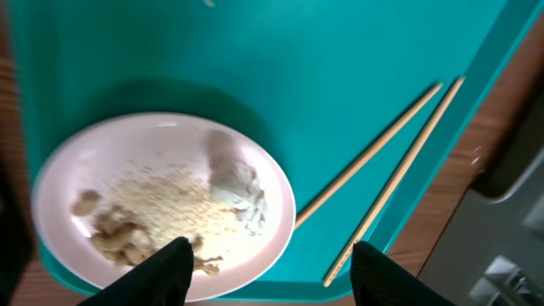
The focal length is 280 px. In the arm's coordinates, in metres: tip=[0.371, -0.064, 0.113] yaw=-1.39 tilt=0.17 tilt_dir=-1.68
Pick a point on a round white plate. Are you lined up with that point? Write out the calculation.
Round white plate: at (155, 141)
Spot straight below the gripper: (245, 120)
Offset right in the picture ≈ -0.063 m
Offset up in the picture ≈ -0.010 m
Picture right, in the arm's axes = (cos(yaw), sin(yaw)) = (cos(-1.39), sin(-1.39)) = (0.180, -0.984)
Picture up, in the arm's axes = (-sin(yaw), cos(yaw)) = (0.984, 0.180)
Move = offset right × picture right + offset up × picture up = -0.063 × (0.180, -0.984) + (-0.010) × (0.984, 0.180) = (-0.021, 0.060) m
New position = tip + move = (0.371, -0.064) + (-0.021, 0.060) = (0.350, -0.004) m
Length of the move = √((-0.021)² + 0.060²) = 0.064 m
Lined up (within 0.02 m)? 0.064 ≥ 0.02, so no
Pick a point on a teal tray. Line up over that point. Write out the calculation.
Teal tray: at (303, 70)
Spot straight below the gripper: (245, 120)
Offset right in the picture ≈ 0.041 m
Offset up in the picture ≈ 0.034 m
Picture right, in the arm's axes = (cos(yaw), sin(yaw)) = (cos(-1.39), sin(-1.39)) = (0.180, -0.984)
Picture up, in the arm's axes = (-sin(yaw), cos(yaw)) = (0.984, 0.180)
Move = offset right × picture right + offset up × picture up = 0.041 × (0.180, -0.984) + 0.034 × (0.984, 0.180) = (0.041, -0.034) m
New position = tip + move = (0.371, -0.064) + (0.041, -0.034) = (0.412, -0.098) m
Length of the move = √(0.041² + (-0.034)²) = 0.053 m
Already lined up (within 0.02 m)? 0.053 ≥ 0.02, so no
